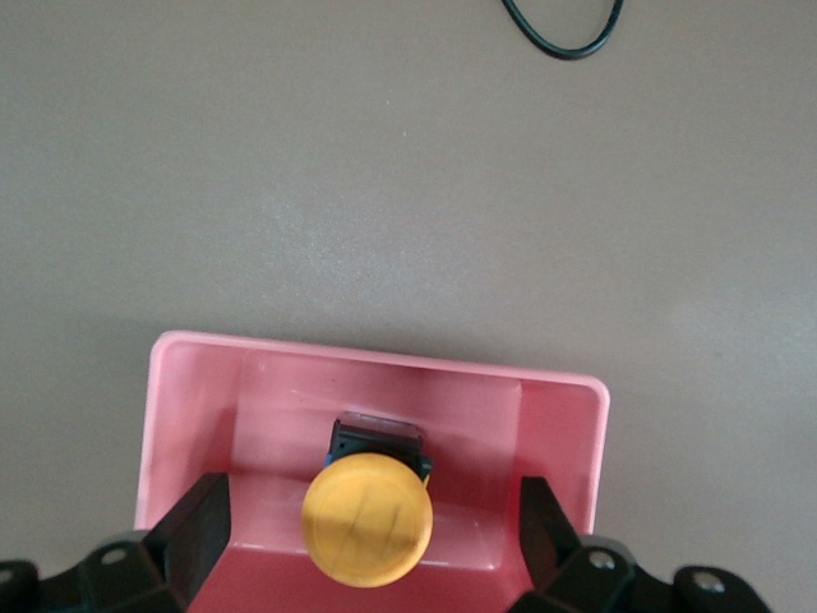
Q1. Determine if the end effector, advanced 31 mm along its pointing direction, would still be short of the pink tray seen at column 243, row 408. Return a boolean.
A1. True

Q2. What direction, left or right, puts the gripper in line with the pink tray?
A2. Left.

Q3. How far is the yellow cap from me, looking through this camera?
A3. 144 mm.

